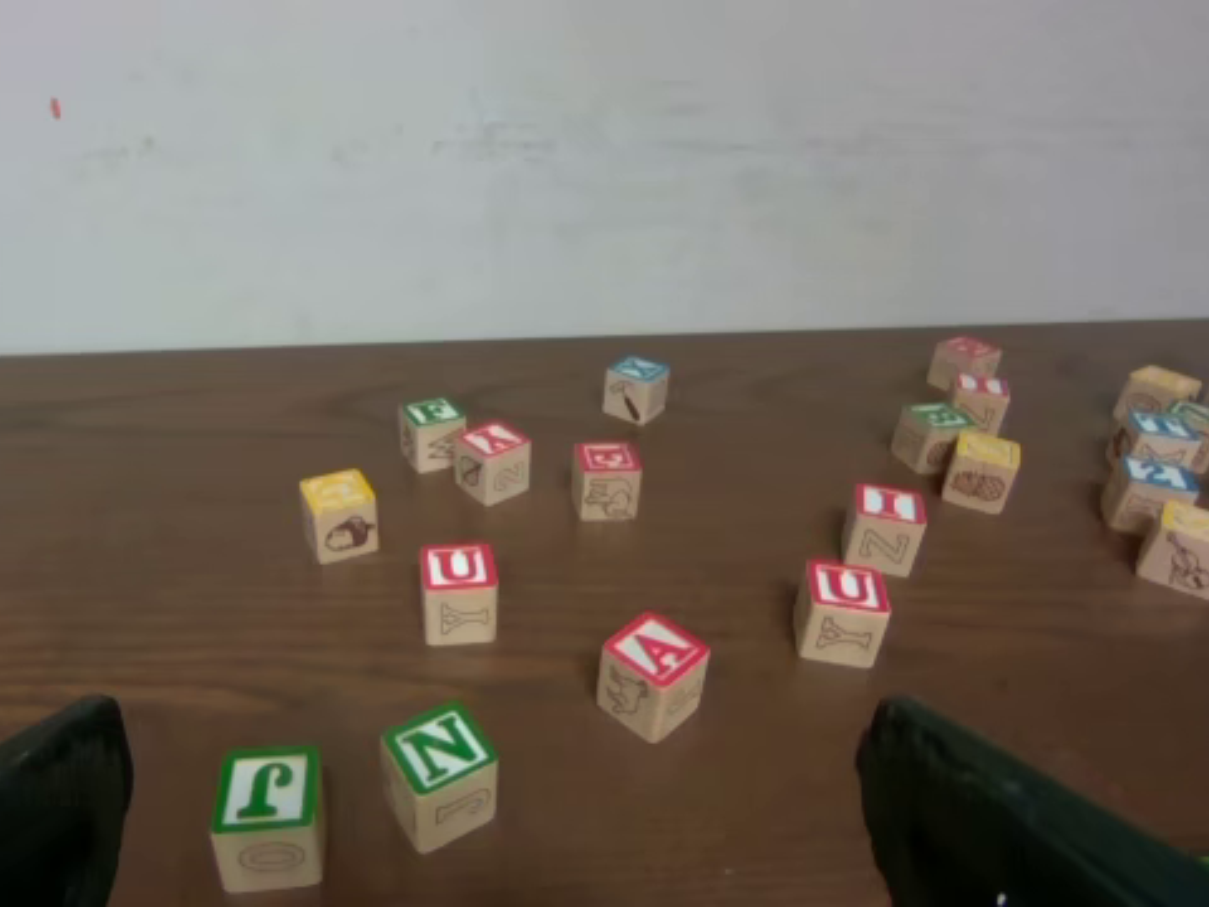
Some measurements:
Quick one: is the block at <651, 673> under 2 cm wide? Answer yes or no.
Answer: No.
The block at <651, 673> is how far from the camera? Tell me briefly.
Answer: Close to 29.6 cm.
